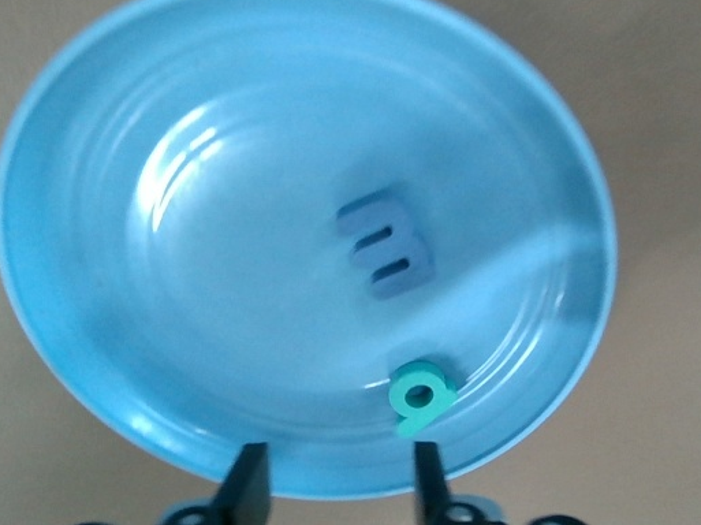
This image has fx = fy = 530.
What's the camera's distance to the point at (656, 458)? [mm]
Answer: 233 mm, roughly.
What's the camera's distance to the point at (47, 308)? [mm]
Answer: 186 mm, roughly.
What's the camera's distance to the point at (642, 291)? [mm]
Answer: 190 mm, roughly.
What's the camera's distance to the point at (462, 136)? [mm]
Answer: 160 mm, roughly.
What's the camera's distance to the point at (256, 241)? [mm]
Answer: 185 mm, roughly.
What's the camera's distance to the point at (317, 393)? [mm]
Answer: 217 mm, roughly.
